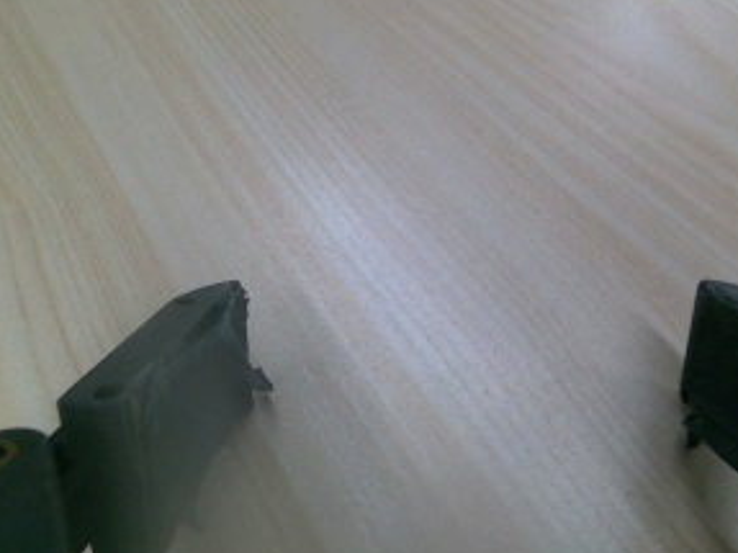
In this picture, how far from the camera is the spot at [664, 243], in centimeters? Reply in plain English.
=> In camera coordinates, the spot at [664, 243] has a depth of 11.4 cm.
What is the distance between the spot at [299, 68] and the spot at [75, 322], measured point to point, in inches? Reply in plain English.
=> The estimated distance from the spot at [75, 322] to the spot at [299, 68] is 3.2 in.
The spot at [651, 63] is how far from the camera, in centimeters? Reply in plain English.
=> In camera coordinates, the spot at [651, 63] has a depth of 13.9 cm.
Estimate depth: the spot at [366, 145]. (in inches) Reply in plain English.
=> The spot at [366, 145] has a depth from the camera of 5.2 in.
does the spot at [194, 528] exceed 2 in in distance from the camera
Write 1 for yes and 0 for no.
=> 1
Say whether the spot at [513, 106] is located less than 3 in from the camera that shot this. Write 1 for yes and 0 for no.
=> 0
